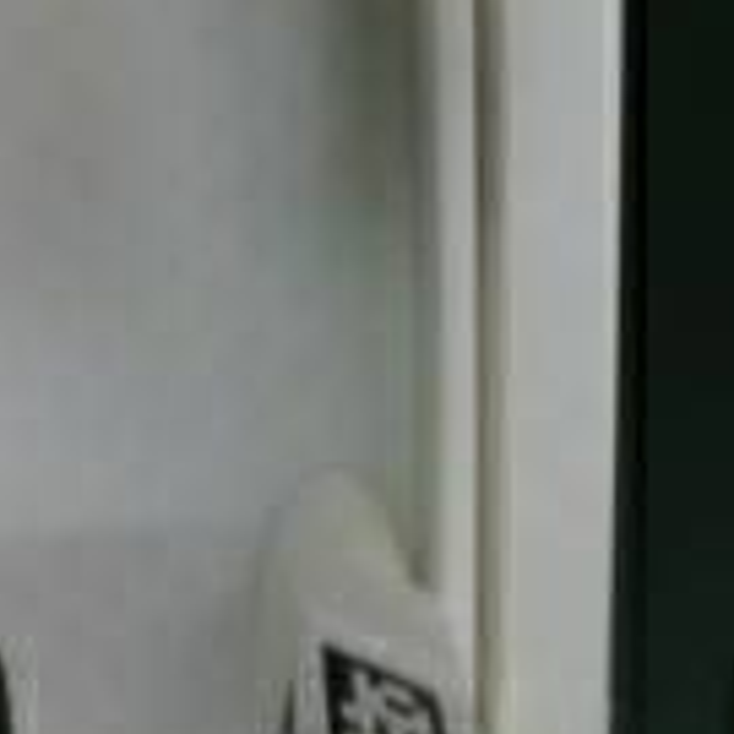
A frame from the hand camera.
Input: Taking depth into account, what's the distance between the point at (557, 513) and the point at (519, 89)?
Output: 4.5cm.
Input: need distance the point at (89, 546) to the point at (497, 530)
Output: 8.3cm.
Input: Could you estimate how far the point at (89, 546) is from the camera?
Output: 17.7cm.
